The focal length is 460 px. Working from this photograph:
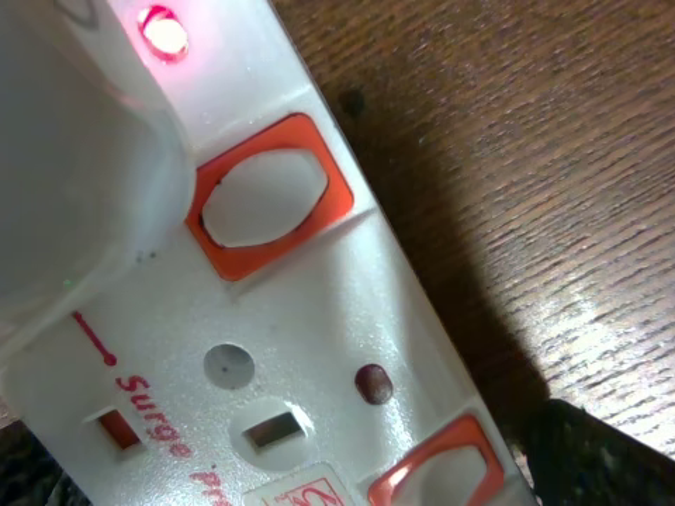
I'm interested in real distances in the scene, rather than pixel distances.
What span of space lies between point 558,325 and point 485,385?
1.9 centimetres

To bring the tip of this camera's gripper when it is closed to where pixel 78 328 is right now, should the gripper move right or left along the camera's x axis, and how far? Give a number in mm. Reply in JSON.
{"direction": "left", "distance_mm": 33}

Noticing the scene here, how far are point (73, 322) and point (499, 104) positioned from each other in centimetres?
7.7

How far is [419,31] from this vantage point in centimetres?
7.8

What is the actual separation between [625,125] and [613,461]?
0.057m

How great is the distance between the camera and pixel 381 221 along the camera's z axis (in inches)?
2.65

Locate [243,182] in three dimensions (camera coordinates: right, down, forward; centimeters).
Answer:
(-1.3, -0.9, 6.0)

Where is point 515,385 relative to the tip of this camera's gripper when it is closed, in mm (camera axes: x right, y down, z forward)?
(41, -7, 2)

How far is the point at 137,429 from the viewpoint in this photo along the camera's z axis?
0.226 feet

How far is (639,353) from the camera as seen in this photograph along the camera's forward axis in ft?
0.311

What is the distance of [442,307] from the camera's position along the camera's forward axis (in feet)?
0.299

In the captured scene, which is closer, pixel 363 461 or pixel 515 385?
pixel 363 461

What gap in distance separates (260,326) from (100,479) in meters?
0.039

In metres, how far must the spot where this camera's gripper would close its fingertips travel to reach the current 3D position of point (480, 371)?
0.035

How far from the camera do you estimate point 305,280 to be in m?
0.064

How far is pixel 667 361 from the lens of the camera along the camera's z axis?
0.095 meters

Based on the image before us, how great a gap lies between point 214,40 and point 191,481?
0.065 m

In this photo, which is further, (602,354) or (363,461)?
(602,354)

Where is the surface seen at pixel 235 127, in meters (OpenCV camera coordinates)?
(-0.013, -0.017, 0.060)

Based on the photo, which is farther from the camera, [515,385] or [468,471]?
[515,385]

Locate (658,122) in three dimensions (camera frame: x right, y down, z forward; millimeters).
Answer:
(57, -23, 82)

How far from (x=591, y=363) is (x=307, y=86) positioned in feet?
0.261

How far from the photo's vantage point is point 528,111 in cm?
8.1

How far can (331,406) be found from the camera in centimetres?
6.8
